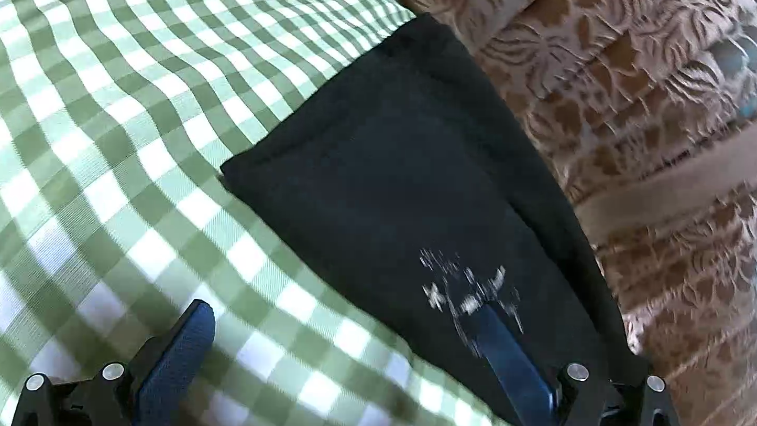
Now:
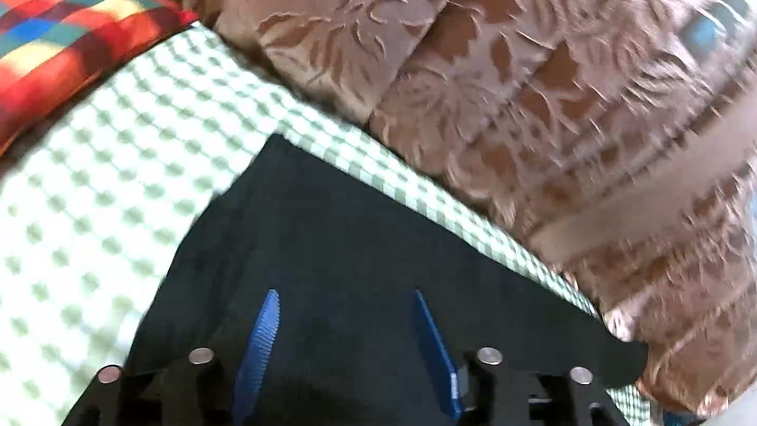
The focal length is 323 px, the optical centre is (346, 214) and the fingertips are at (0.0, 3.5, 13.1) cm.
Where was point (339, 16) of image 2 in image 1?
out of view
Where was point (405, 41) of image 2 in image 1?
[519, 1]
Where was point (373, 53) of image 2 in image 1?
[493, 2]
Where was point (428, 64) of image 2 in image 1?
[529, 24]
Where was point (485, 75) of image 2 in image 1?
[570, 41]
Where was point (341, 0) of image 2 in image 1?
out of view
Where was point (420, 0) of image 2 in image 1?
out of view
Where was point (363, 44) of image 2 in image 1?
out of view
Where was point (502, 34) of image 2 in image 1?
[586, 15]
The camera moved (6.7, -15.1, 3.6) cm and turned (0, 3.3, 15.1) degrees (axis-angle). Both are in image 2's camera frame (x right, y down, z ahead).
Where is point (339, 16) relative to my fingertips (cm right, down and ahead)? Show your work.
Match in image 1: out of view, so can't triangulate
Depth by eye ≈ 26.8 cm
Right of the camera ≈ -0.7 cm
Down from the camera ≈ -19.0 cm
Offset = (right, down, depth) − fingertips = (-0.7, -19.0, 26.8) − (0.0, 3.5, 13.1) = (-0.7, -22.5, 13.7) cm
Between the fingers? no
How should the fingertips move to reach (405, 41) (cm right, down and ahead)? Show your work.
Match in image 1: (519, 1)
Lens distortion: too large to triangulate
Depth by eye ≈ 27.8 cm
Right of the camera ≈ 5.7 cm
Down from the camera ≈ -16.8 cm
Offset = (right, down, depth) − fingertips = (5.7, -16.8, 27.8) − (0.0, 3.5, 13.1) = (5.7, -20.3, 14.7) cm
Between the fingers? no
